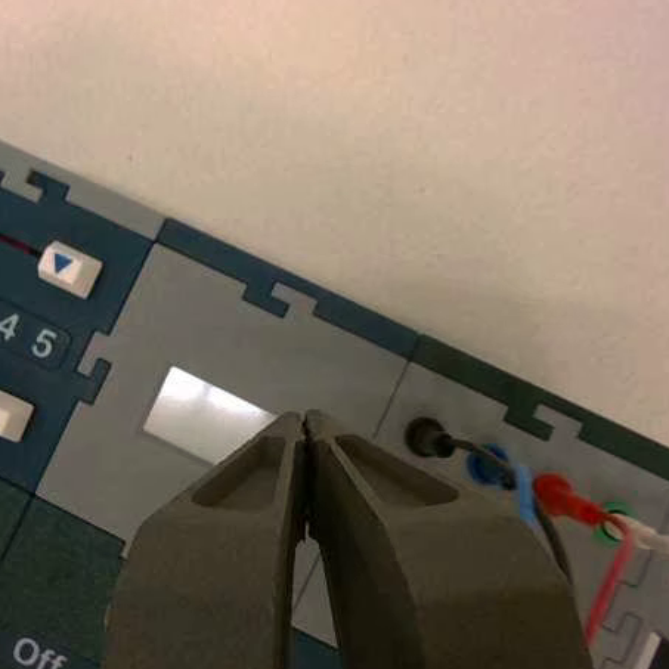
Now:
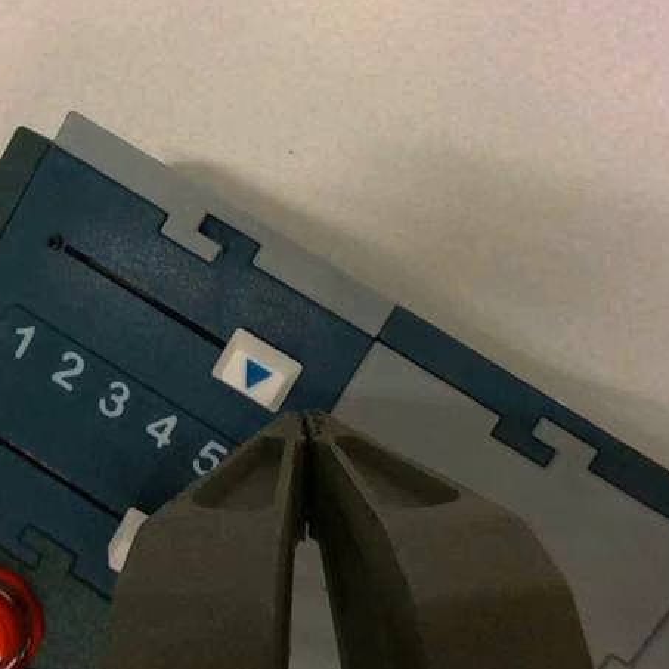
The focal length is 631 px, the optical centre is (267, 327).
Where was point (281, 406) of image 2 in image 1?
[90, 293]
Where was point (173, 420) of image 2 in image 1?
[15, 317]
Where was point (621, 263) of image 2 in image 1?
[384, 213]
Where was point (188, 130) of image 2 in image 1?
[50, 150]
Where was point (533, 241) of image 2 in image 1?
[318, 204]
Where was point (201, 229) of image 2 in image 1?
[28, 181]
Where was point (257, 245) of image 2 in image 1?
[67, 187]
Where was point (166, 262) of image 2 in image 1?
[4, 205]
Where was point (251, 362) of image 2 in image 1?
[58, 255]
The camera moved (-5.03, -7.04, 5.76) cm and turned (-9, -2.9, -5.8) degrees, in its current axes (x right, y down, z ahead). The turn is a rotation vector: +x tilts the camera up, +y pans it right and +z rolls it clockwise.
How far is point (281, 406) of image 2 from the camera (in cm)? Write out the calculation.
In image 1: (90, 293)
Lens distortion: small
With the camera's turn undone = (90, 293) rotated by (9, 2.9, 5.8) degrees = (130, 177)
Disparity in y = 177 - 406 = -229 px
Pixels from centre = 177 - 327 = -150 px
Depth = (focal length · move down - pixels from centre · move ahead) / disparity = (631 · (-7.04) - (-150) · 5.76) / (-229) = (-4442.24 - (-864)) / (-229) = -3578.24 / (-229) = 15.6 cm
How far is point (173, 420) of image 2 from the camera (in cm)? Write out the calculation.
In image 1: (15, 317)
Lens distortion: small
With the camera's turn undone = (15, 317) rotated by (9, 2.9, 5.8) degrees = (54, 194)
Disparity in y = 194 - 420 = -226 px
Pixels from centre = 194 - 327 = -133 px
Depth = (focal length · move down - pixels from centre · move ahead) / disparity = (631 · (-7.04) - (-133) · 5.76) / (-226) = (-4442.24 - (-766.08)) / (-226) = -3676.16 / (-226) = 16.3 cm
